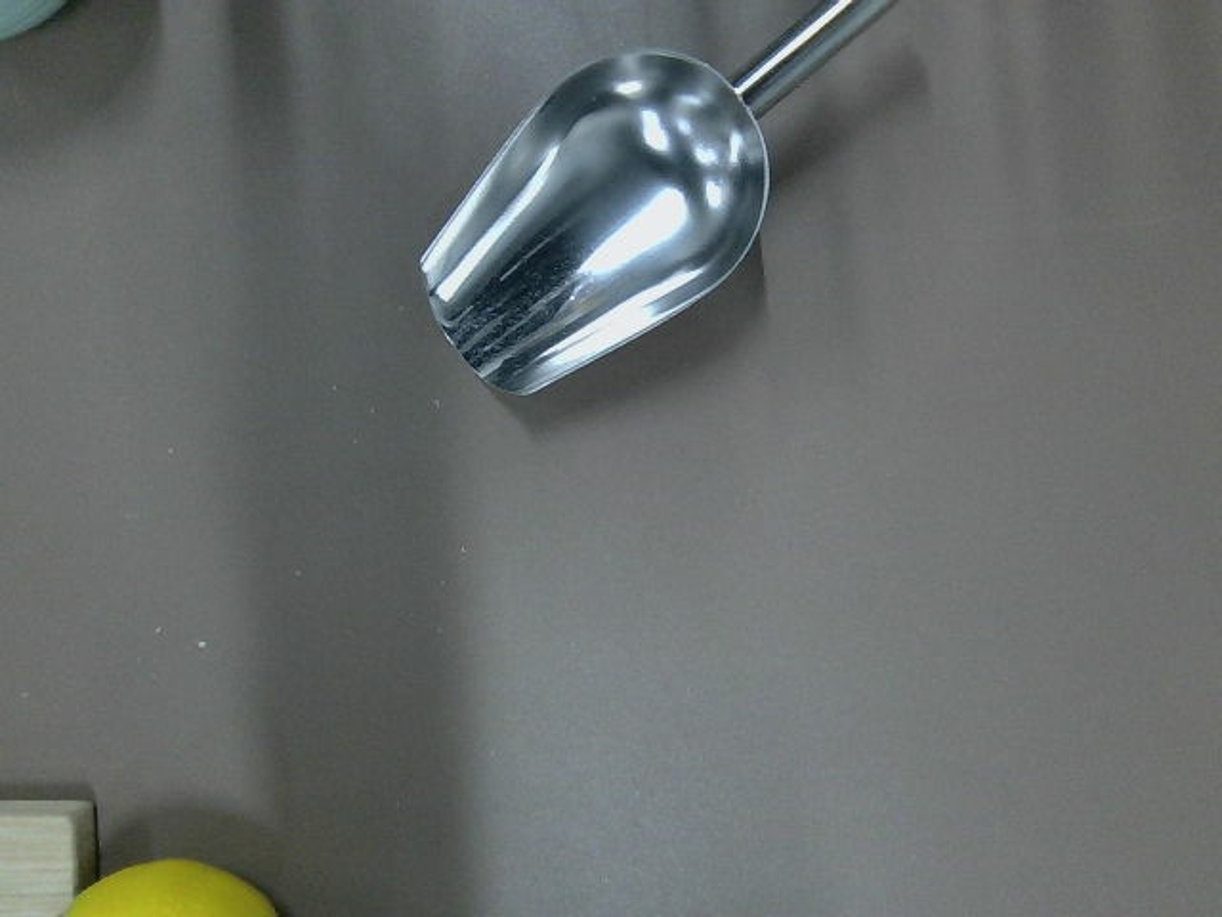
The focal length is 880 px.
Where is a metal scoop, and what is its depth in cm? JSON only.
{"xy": [602, 220], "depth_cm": 33.8}
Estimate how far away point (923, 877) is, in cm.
37.1
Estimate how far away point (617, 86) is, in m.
0.33
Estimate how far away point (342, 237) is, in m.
0.37
